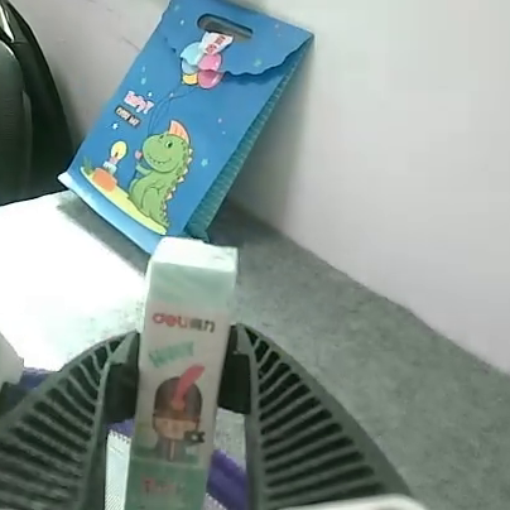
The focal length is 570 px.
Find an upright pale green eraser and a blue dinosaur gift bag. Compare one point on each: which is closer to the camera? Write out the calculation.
Upright pale green eraser: at (177, 398), depth ≈ 12.1 cm
Blue dinosaur gift bag: at (182, 119), depth ≈ 62.4 cm
Depths: 12.1 < 62.4
Answer: upright pale green eraser
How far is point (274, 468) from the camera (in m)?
0.086
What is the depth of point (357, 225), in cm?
57.9
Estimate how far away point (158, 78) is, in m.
0.657
